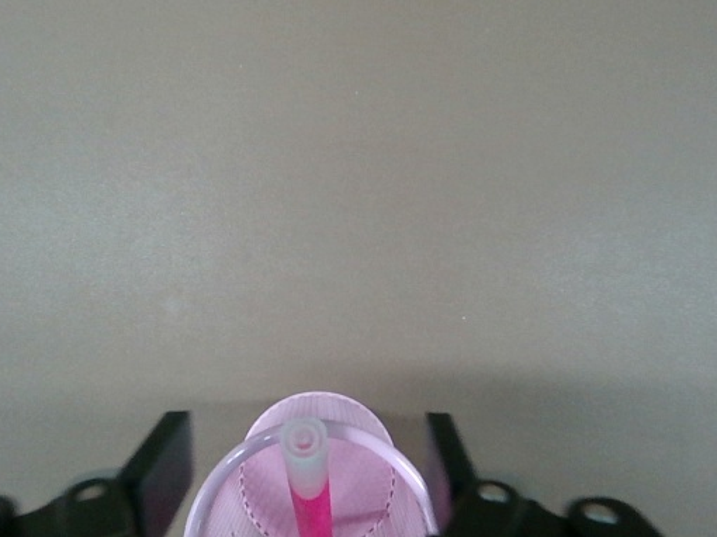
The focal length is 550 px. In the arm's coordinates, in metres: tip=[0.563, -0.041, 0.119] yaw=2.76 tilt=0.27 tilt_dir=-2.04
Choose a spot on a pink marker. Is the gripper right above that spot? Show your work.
Pink marker: at (312, 508)
Where the gripper would land: (308, 452)
Gap right in the picture ≈ 0.000 m
Gap up in the picture ≈ -0.026 m
Picture right, in the arm's axes = (cos(yaw), sin(yaw)) = (cos(2.76), sin(2.76)) = (-0.928, 0.372)
Picture up, in the arm's axes = (-sin(yaw), cos(yaw)) = (-0.372, -0.928)
Move = gap right × picture right + gap up × picture up = 0.000 × (-0.928, 0.372) + (-0.026) × (-0.372, -0.928) = (0.010, 0.024) m
Goal = tip + move = (0.563, -0.041) + (0.010, 0.024) = (0.573, -0.017) m
Length of the move = √(0.010² + 0.024²) = 0.026 m
Lined up (within 0.02 m)? 0.026 ≥ 0.02, so no
